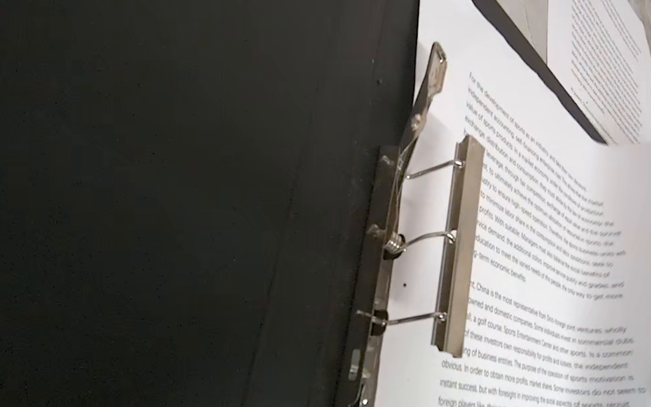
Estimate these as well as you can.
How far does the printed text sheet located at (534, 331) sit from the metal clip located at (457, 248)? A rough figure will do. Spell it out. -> Ten centimetres.
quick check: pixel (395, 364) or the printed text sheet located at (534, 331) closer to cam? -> Pixel (395, 364).
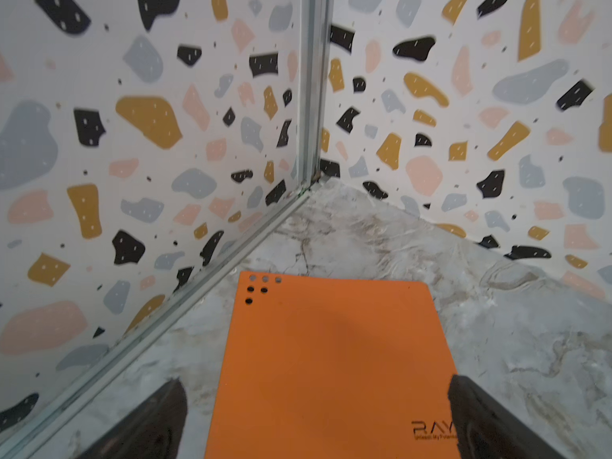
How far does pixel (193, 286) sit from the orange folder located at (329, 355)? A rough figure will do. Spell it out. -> Twenty-two centimetres.
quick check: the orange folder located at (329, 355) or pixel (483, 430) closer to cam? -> Pixel (483, 430).
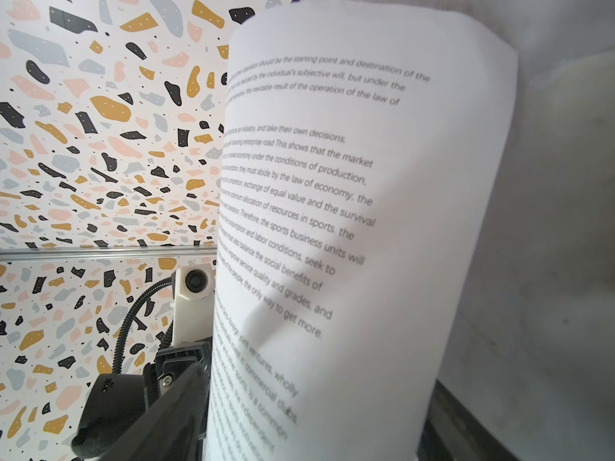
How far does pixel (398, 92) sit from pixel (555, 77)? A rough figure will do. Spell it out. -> Six centimetres.
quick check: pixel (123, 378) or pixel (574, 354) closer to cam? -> Pixel (574, 354).
